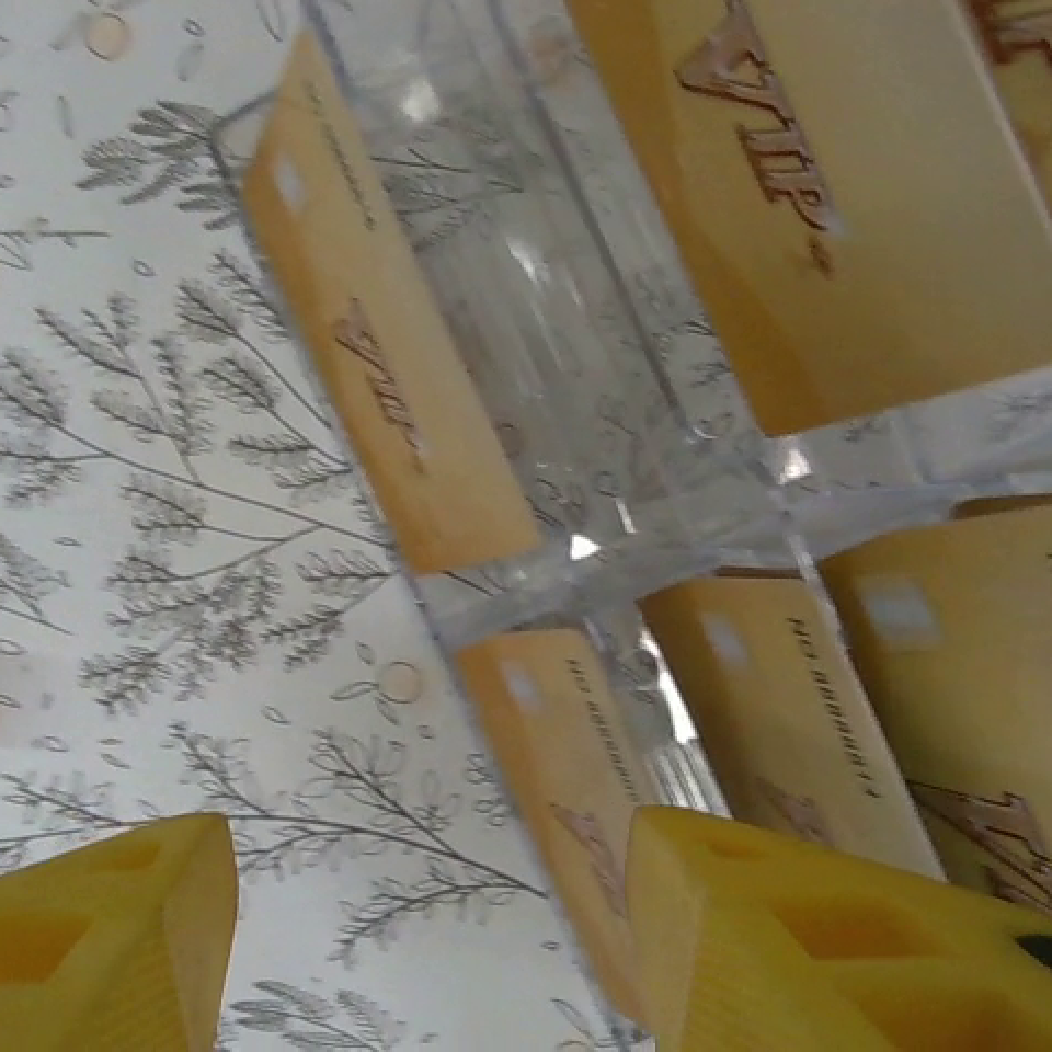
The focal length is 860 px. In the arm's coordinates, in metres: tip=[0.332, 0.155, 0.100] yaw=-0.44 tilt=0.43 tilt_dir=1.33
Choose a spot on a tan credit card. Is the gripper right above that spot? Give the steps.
Tan credit card: pixel (825, 143)
Going straight down, the gripper lands at: (463, 693)
Offset right in the image ≈ 0.044 m
Offset up in the image ≈ 0.076 m
Image right, in the arm's axes = (cos(yaw), sin(yaw)) = (cos(-0.44), sin(-0.44)) = (0.905, -0.426)
Image up, in the arm's axes = (-sin(yaw), cos(yaw)) = (0.426, 0.905)
Move = offset right × image right + offset up × image up = 0.044 × (0.905, -0.426) + 0.076 × (0.426, 0.905) = (0.072, 0.050) m
New position = tip + move = (0.332, 0.155) + (0.072, 0.050) = (0.404, 0.205) m
Length of the move = √(0.072² + 0.050²) = 0.088 m
Lined up (within 0.02 m)? 0.088 ≥ 0.02, so no
